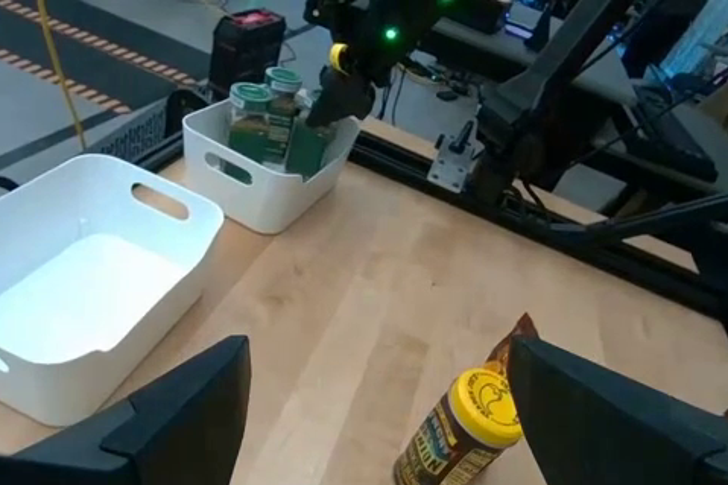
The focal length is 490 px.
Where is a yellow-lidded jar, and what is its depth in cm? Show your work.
Pixel: (470, 427)
Opposite edges: (429, 414), (483, 469)
Span in pixels = √((483 - 429)² + (469 - 414)²) = 77 px
Real span ≈ 4.5 cm
Distance from the camera = focal length · real span / span in pixels = 490 · 4.5 / 77 = 28.6 cm
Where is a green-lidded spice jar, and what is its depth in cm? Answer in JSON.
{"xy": [312, 139], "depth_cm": 54.8}
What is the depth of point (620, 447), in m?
0.070
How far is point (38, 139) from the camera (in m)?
1.954
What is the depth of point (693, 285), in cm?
68.2
